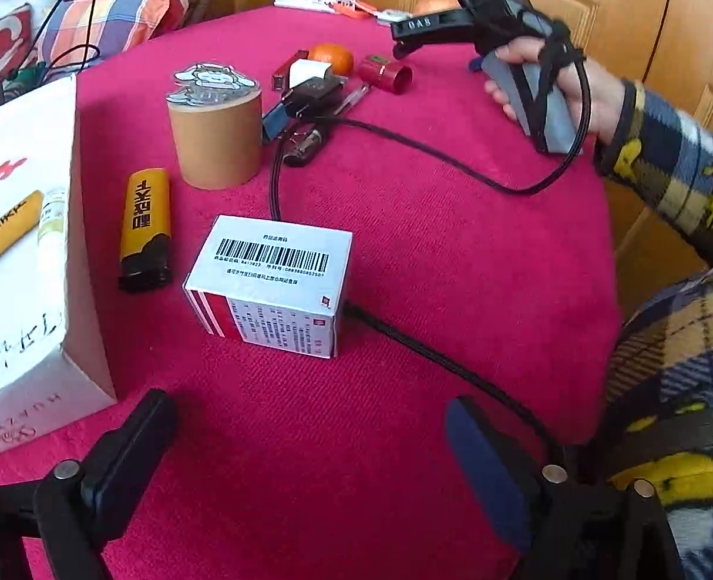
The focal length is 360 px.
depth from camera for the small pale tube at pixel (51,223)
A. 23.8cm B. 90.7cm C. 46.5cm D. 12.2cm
D.
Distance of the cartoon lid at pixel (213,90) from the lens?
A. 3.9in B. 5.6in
B.
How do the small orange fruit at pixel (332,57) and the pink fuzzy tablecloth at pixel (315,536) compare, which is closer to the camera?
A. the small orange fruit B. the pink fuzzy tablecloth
B.
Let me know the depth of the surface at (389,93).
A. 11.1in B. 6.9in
A.
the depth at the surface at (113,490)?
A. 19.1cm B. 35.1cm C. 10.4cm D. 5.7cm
D.
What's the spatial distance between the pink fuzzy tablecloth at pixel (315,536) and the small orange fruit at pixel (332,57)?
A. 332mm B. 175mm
A.
